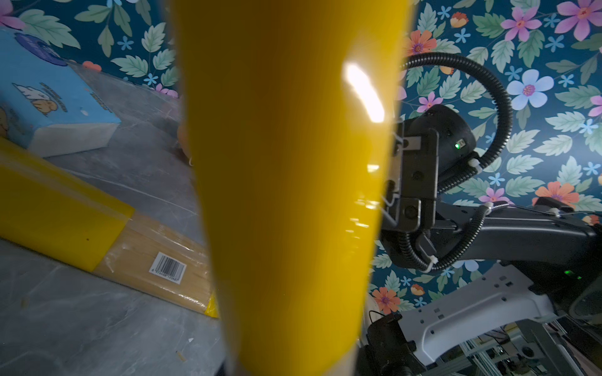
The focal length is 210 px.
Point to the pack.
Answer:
(287, 162)

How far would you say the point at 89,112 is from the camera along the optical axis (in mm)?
263

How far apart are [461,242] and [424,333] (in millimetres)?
199

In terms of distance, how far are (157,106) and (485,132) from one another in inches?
32.94

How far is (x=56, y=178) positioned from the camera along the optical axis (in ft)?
0.715

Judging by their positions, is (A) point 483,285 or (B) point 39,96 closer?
(B) point 39,96

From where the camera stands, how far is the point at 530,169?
1.767ft

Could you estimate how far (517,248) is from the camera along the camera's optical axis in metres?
0.248

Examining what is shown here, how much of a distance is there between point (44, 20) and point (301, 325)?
571 millimetres

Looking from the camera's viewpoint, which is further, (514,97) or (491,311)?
(514,97)

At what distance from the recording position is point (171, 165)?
412 mm

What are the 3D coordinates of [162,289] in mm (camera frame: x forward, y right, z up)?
(243, -145, -107)

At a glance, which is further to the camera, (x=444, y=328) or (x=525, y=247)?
(x=444, y=328)

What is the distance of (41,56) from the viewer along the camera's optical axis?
0.256m

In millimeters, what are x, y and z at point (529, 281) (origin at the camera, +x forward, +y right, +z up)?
(293, 337, -118)

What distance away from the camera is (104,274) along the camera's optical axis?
0.216m

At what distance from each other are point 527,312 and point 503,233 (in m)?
0.148

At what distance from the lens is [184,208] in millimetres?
370
